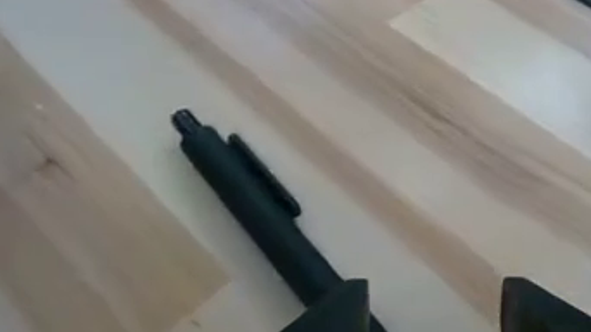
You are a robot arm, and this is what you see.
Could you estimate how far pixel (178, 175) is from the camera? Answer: 13.8 centimetres
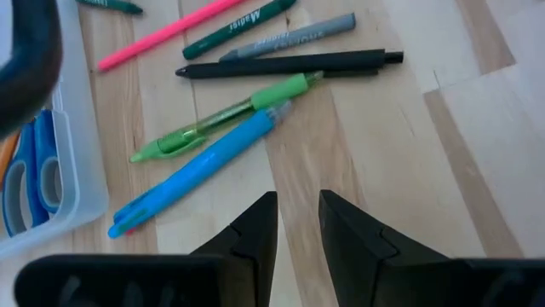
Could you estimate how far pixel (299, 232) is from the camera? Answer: 15.3 centimetres
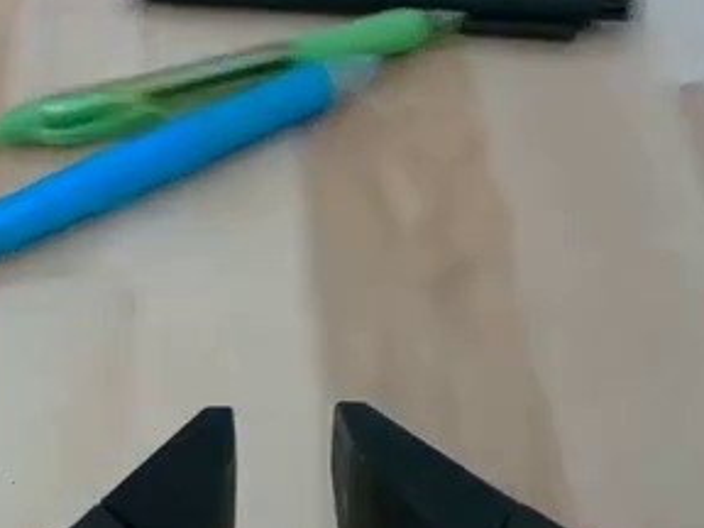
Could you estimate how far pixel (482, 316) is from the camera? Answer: 18.4 centimetres
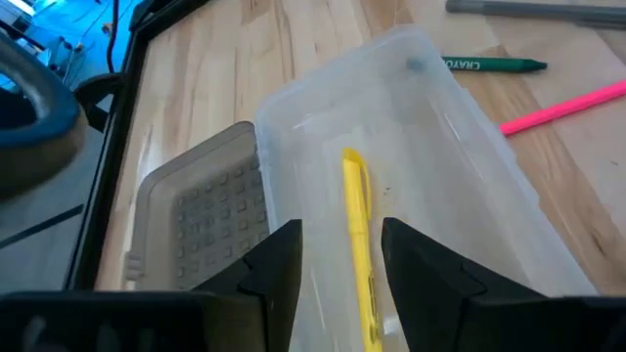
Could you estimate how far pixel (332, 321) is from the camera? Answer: 18.2 centimetres
